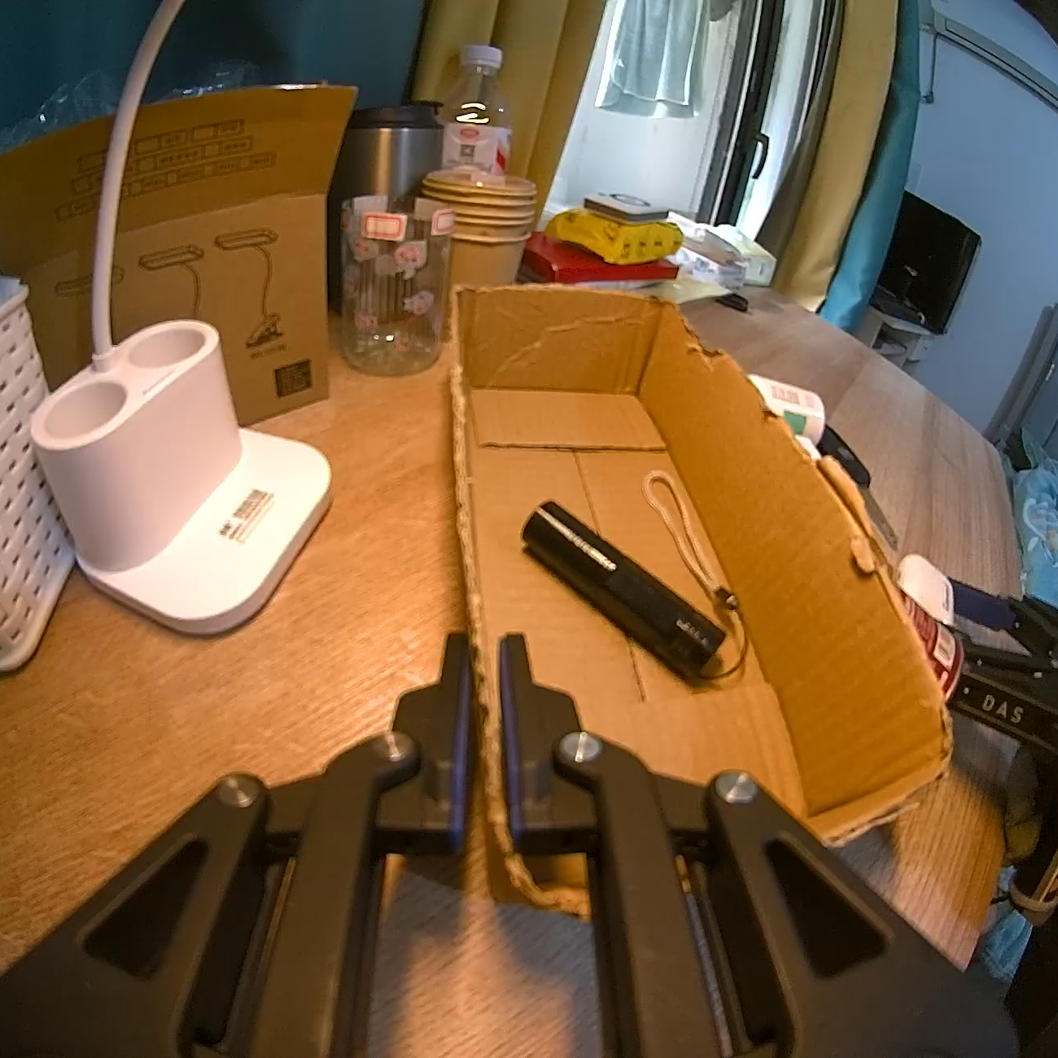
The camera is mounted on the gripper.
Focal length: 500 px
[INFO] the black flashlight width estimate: 2.2 centimeters
